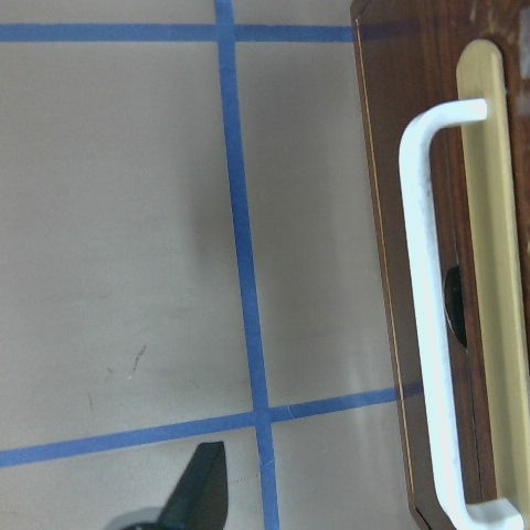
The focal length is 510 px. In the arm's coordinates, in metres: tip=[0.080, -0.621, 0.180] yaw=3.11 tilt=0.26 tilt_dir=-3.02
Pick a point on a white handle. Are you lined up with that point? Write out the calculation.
White handle: at (496, 513)
Spot straight below the gripper: (290, 337)
Offset right in the image: about 0.056 m
Offset up in the image: about -0.044 m
Image right, in the arm's axes = (cos(yaw), sin(yaw)) = (cos(3.11), sin(3.11)) = (-1.000, 0.032)
Image up, in the arm's axes = (-sin(yaw), cos(yaw)) = (-0.032, -1.000)
Move = offset right * image right + offset up * image up = 0.056 * (-1.000, 0.032) + (-0.044) * (-0.032, -1.000) = (-0.055, 0.046) m
Target = tip + move = (0.080, -0.621) + (-0.055, 0.046) = (0.025, -0.575) m
Length of the move = sqrt((-0.055)^2 + 0.046^2) = 0.072 m
Lined up (within 0.02 m)? 0.072 >= 0.02, so no
